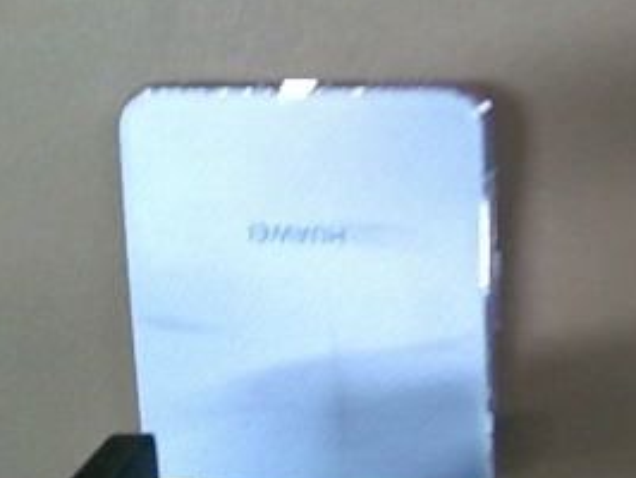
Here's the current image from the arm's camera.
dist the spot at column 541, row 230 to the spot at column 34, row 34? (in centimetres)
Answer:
11.7 cm
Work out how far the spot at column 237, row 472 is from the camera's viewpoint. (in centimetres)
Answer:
20.5 cm
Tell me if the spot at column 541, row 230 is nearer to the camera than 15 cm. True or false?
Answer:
false
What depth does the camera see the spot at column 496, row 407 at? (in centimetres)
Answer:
20.4 cm
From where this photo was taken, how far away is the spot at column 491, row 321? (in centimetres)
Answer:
18.8 cm
